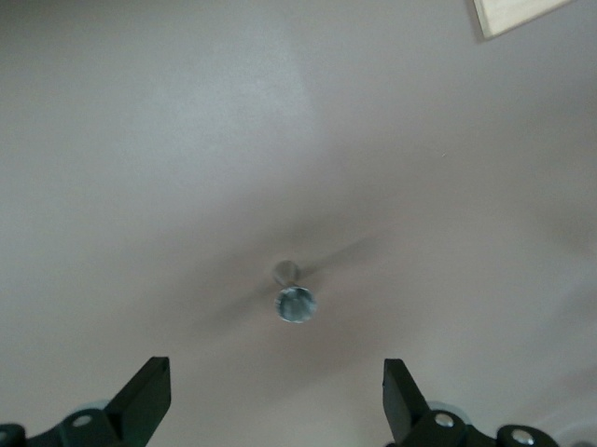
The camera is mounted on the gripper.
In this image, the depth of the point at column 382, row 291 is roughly 59.0 centimeters.
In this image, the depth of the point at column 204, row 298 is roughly 54.6 centimeters.
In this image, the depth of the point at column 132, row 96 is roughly 46.9 centimeters.
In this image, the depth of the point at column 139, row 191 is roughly 49.7 centimeters.
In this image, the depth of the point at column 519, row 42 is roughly 52.7 centimeters.
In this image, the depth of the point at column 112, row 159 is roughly 48.3 centimeters.
